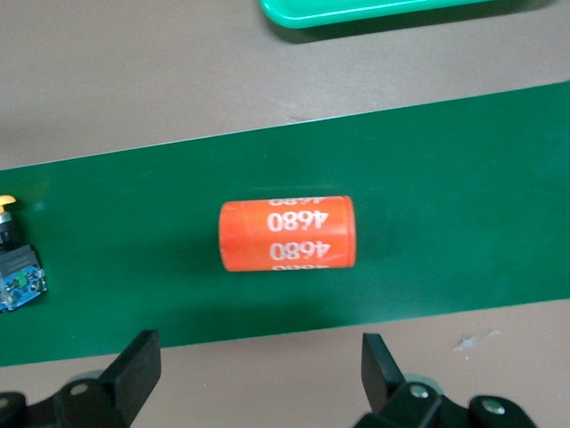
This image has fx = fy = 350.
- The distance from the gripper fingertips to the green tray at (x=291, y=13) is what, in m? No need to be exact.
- 0.24 m
